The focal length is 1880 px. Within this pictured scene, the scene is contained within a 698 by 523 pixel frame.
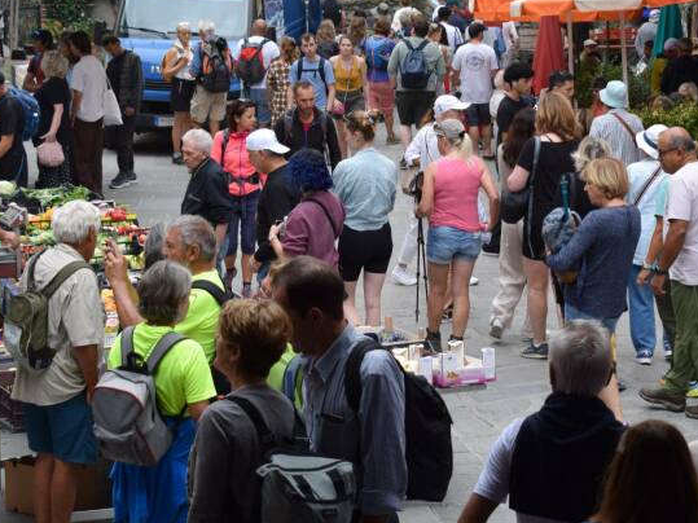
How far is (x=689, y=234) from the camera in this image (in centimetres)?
1058

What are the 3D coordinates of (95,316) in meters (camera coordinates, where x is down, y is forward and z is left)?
(0.24, 8.14, 1.10)

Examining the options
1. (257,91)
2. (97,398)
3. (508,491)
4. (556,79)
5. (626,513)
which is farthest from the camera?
(257,91)

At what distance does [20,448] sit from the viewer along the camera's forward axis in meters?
10.6

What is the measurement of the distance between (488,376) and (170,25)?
42.9 ft

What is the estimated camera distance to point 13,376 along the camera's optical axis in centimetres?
945

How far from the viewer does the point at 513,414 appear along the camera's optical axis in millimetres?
11518

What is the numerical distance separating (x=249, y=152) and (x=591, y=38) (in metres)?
13.4

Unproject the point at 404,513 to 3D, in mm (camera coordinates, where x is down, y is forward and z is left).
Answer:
(1289, 9614, -285)

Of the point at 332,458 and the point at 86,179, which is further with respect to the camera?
the point at 86,179

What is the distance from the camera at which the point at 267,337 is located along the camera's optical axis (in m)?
5.86

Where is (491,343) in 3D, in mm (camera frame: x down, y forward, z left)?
(586, 13378, -1015)

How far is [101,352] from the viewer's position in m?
8.37

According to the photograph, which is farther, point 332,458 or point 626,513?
point 332,458

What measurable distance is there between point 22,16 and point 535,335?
21.0 metres

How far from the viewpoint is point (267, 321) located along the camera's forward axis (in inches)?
231

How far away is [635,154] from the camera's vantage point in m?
14.1

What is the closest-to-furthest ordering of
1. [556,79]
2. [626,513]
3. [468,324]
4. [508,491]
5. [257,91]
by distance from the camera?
[626,513], [508,491], [468,324], [556,79], [257,91]

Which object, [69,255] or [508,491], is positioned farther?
[69,255]

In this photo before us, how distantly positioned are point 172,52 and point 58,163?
13.5 feet

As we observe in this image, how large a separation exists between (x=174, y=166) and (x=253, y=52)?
64.2 inches

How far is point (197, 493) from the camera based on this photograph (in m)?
5.62

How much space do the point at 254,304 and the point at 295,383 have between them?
0.46 m
